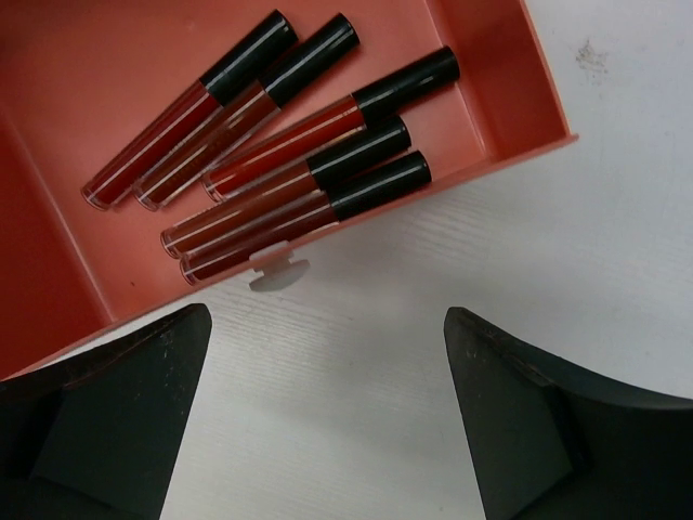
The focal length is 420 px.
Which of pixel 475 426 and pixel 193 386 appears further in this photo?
pixel 193 386

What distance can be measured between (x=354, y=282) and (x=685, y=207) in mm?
180

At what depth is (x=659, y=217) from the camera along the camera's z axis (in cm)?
22.2

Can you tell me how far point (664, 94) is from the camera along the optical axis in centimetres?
21.7

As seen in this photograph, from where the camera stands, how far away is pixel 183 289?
0.571 ft

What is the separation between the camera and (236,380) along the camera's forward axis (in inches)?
9.98

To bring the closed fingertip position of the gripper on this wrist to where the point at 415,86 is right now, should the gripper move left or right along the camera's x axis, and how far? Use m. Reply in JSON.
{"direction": "right", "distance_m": 0.032}

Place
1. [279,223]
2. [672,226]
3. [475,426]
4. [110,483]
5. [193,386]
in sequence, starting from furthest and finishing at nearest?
[672,226]
[279,223]
[193,386]
[475,426]
[110,483]

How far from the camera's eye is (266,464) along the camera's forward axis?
0.256 metres

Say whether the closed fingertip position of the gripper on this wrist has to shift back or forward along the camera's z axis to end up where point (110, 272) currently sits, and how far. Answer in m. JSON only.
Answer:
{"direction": "forward", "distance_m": 0.028}

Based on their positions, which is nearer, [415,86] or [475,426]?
[475,426]

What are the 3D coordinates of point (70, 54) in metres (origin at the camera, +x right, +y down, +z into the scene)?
(-0.107, -0.084, 0.165)

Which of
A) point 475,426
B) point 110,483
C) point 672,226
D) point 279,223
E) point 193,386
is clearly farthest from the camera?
point 672,226

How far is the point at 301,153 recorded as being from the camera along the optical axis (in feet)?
0.526

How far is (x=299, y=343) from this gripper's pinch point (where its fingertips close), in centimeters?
10.4

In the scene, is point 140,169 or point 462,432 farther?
point 462,432

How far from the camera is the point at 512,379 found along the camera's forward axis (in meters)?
0.092

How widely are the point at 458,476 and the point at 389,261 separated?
0.432ft

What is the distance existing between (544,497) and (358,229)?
0.175 m

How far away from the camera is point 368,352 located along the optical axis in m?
0.244

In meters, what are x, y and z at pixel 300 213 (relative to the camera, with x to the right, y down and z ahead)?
(-0.016, -0.020, 0.159)

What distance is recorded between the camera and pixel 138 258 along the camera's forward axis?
0.176 metres

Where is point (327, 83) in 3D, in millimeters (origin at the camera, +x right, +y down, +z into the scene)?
(-6, -69, 160)

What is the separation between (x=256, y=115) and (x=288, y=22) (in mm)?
36

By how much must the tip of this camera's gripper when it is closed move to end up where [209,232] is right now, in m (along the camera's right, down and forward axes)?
(-0.046, -0.030, 0.015)

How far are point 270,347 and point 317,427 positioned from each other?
5.6cm

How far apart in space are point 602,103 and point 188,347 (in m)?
0.233
